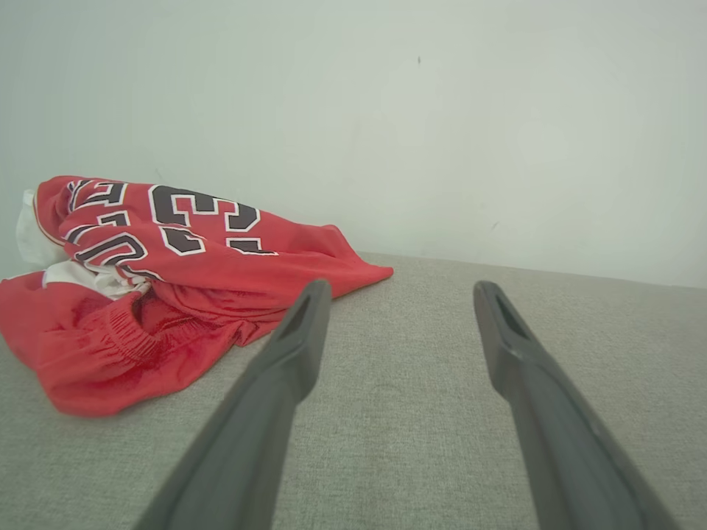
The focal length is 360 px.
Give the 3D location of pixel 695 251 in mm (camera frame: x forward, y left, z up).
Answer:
(631, -683, 30)

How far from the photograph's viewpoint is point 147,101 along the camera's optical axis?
0.592 m

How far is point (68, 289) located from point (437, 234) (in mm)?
532

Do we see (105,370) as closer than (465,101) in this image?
Yes

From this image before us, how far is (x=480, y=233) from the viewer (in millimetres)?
647

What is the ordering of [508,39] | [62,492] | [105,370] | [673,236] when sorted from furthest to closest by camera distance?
1. [673,236]
2. [508,39]
3. [105,370]
4. [62,492]

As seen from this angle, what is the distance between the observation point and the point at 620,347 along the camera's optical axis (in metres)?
0.322

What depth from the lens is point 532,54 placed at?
52.9 centimetres

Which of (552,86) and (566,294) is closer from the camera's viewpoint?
(566,294)

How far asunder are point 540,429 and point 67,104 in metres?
0.782

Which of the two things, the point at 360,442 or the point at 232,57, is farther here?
the point at 232,57

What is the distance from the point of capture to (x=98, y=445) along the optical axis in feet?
0.719

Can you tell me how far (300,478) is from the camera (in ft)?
0.671

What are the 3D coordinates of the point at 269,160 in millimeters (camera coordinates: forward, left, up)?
(617, 138, 173)

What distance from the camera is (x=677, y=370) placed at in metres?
0.294

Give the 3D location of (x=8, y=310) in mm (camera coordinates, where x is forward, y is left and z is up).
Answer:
(270, 250, -33)

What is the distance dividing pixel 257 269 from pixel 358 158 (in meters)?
0.369

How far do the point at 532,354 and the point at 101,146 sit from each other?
0.745 m

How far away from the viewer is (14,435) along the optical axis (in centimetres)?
22.3

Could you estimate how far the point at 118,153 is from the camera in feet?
2.057

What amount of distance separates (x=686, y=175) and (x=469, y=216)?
1.317 feet

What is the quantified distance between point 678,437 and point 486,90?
1.705ft

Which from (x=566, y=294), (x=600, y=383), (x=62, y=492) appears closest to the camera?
(x=62, y=492)
